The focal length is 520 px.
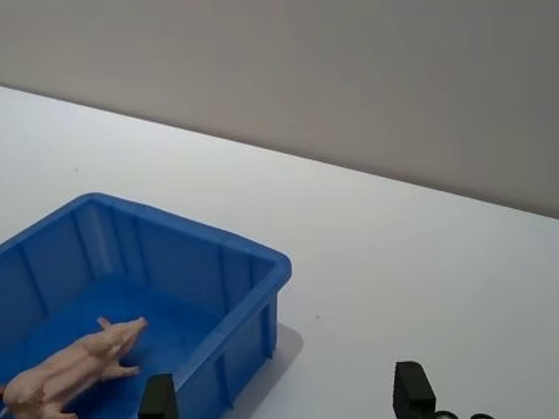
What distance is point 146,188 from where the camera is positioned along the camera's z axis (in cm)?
53.3

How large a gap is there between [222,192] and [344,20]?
0.198 m

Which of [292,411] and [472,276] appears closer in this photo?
[292,411]

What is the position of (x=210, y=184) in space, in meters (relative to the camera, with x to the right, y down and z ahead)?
(-0.071, -0.024, 0.538)

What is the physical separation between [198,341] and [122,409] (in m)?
0.068

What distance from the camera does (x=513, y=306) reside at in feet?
1.250

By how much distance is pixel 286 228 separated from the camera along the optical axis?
470mm

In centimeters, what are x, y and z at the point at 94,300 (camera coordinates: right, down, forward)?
(-13.9, 6.9, 38.8)

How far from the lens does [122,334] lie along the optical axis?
1.049 ft

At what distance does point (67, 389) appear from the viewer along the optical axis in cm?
28.2

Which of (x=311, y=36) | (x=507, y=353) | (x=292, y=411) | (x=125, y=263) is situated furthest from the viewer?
(x=311, y=36)

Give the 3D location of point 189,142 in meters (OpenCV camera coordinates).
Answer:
(-0.105, -0.077, 0.614)

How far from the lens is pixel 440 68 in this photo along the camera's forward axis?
0.474 metres

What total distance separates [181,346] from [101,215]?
0.378ft

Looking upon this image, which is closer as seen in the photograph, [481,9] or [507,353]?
[507,353]

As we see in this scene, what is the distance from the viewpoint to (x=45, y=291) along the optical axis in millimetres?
364

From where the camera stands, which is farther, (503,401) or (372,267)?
(372,267)

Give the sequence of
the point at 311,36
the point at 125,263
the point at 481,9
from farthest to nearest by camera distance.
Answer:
the point at 311,36 > the point at 481,9 > the point at 125,263

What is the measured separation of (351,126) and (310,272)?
0.190 metres

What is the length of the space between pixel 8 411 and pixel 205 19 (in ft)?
1.399

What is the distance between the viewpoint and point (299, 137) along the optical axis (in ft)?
1.902

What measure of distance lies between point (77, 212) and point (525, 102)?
37.3cm

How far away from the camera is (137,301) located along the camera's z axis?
1.270ft
